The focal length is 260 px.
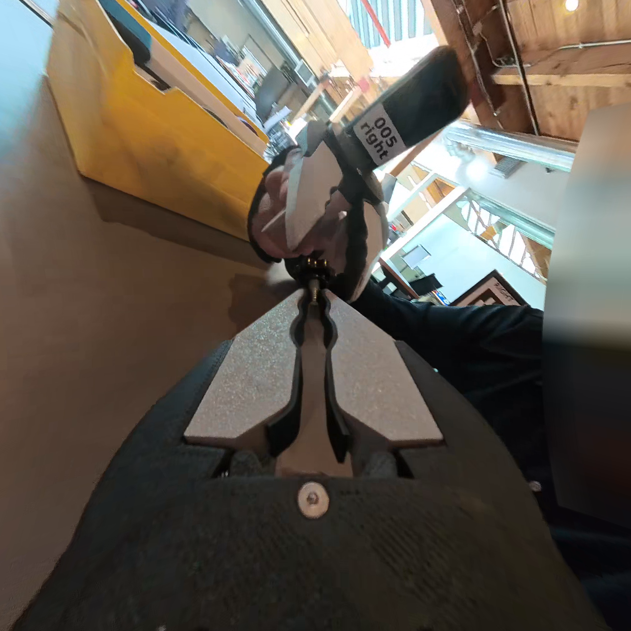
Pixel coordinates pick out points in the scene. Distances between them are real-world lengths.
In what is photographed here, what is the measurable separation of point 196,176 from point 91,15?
0.114m

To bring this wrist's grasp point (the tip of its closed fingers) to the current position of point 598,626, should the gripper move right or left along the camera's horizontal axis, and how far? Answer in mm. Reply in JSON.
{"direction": "right", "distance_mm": 43}

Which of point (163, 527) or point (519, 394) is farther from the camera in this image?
point (519, 394)

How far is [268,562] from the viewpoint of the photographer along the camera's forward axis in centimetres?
4.2

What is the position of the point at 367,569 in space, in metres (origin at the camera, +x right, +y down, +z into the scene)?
(0.008, 0.040, 0.042)

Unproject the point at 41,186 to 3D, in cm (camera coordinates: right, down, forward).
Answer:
(-18.7, -8.8, 18.1)

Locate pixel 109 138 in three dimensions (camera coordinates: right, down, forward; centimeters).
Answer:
(-15.5, -13.4, 20.0)

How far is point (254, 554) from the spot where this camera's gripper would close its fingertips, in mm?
122

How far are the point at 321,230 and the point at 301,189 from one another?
71 mm

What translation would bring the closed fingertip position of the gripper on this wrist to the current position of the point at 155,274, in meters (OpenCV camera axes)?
(-0.123, -0.017, 0.052)

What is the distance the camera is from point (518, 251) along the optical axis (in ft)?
14.550

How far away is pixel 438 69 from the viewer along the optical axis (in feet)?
0.561

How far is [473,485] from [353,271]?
12.1cm

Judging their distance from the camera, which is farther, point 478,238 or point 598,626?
point 478,238

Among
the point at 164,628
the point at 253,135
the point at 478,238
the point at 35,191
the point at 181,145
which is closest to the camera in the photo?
the point at 164,628

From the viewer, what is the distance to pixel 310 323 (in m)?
0.350

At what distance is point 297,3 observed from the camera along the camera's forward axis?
16.245 ft

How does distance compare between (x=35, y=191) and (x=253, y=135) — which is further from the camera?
(x=253, y=135)

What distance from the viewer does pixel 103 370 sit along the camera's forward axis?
13.4 cm

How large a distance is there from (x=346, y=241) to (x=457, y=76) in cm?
12.4

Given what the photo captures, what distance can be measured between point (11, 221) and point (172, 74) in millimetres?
268

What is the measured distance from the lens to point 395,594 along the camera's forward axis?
40mm

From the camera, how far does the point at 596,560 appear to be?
24.1 cm

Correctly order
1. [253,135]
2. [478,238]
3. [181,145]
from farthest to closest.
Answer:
1. [478,238]
2. [253,135]
3. [181,145]

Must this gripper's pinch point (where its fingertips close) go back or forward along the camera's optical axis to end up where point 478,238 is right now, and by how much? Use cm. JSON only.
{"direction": "forward", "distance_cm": 427.5}

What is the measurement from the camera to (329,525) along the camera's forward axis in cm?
4.7

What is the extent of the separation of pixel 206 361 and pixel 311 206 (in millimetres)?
95
